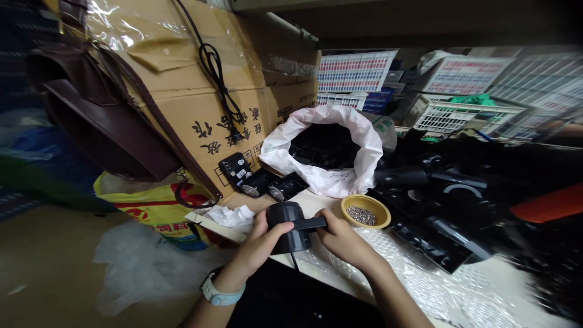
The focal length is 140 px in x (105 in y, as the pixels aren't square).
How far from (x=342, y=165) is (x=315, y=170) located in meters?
0.091

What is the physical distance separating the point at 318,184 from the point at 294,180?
0.263ft

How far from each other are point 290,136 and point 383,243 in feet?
1.402

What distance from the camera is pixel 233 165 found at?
36.7 centimetres

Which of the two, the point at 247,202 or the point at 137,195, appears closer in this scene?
the point at 247,202

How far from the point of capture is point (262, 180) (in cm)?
45.5

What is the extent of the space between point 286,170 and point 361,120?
27.2 cm

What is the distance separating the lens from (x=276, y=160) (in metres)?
0.469

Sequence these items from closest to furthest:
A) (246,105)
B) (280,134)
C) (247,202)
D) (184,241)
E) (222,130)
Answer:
(222,130) < (246,105) < (247,202) < (280,134) < (184,241)

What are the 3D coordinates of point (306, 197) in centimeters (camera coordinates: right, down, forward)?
(4.9, 13.9, 42.4)

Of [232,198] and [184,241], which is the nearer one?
[232,198]

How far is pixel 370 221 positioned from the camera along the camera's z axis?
13.42 inches

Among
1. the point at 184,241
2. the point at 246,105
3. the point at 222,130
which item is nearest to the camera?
the point at 222,130

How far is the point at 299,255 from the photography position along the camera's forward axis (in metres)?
0.288

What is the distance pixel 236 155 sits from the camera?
37.3cm

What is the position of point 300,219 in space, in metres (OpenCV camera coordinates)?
(0.020, 0.145, 0.274)

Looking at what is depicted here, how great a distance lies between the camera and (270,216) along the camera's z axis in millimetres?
287

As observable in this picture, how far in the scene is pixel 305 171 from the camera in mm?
480

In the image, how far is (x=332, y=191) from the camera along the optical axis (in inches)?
17.19

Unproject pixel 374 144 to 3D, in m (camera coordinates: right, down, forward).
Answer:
(0.216, -0.060, 0.370)

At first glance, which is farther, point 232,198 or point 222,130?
point 232,198

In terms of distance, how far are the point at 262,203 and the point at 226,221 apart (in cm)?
9.9

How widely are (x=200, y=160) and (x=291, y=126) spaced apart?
274mm
